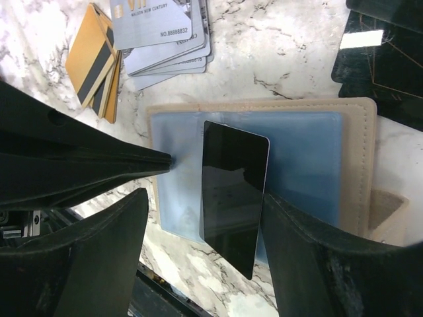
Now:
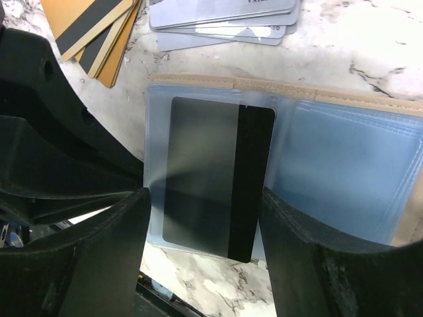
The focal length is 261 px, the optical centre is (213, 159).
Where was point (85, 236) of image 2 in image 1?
on the gripper
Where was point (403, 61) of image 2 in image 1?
[286, 68]
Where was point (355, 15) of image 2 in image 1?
[247, 39]
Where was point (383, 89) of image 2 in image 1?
[279, 92]
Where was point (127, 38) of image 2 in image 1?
[117, 84]
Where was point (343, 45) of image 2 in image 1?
[245, 63]
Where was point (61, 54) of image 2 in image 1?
[81, 104]
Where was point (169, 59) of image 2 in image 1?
[143, 95]
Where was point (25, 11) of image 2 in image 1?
[60, 77]
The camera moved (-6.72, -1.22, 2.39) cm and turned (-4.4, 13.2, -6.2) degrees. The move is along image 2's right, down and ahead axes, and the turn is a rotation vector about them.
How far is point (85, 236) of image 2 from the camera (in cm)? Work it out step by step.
Match in image 1: it moves with the camera, so can't triangulate
Depth: about 8.1 cm
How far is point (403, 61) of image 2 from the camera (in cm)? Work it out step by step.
Match in image 1: (286, 68)
Lens distortion: small
Corrected for the turn = (286, 68) rotated by (4.4, -13.2, 6.2) degrees = (236, 54)
Disparity in x = 236 - 403 = -167 px
Pixels from centre = 236 - 213 = 23 px
Depth = (focal length * move right - pixels from centre * move ahead) / disparity = (261 * (-6.72) - 23 * 2.39) / (-167) = (-1753.92 - 54.97) / (-167) = -1808.89 / (-167) = 10.8 cm
